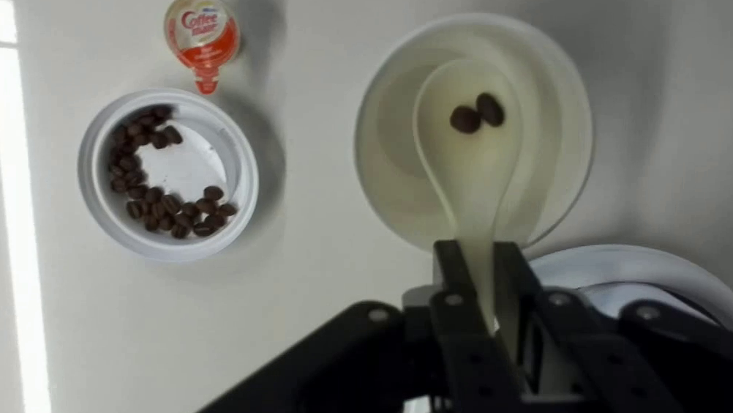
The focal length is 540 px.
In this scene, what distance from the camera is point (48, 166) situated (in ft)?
0.983

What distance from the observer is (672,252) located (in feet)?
1.024

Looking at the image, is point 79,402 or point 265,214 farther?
point 79,402

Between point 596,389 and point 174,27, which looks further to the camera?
point 174,27

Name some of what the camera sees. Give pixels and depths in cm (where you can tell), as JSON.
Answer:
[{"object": "shallow white lid", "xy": [192, 160], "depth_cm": 30.1}, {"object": "cup", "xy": [382, 127]}, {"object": "small creamer pod", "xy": [202, 27], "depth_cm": 25.9}, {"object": "pale spoon", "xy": [471, 170], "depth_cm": 18.2}]

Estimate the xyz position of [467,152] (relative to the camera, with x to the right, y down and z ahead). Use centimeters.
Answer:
(3.5, -1.9, 18.5)

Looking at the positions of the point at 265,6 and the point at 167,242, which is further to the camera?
the point at 167,242

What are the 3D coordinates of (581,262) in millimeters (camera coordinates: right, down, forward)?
(120, 31, 294)

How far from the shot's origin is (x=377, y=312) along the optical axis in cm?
11.9

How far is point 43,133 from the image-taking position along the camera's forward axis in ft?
0.968

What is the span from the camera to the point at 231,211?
30.7cm

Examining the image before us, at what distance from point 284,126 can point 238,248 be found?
0.077 meters

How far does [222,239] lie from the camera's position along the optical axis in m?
0.308

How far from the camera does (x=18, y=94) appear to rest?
290 mm

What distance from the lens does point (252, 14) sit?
28.3 centimetres

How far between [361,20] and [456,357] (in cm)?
22.7

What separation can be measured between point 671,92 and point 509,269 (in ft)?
0.686

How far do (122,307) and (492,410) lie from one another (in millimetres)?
291
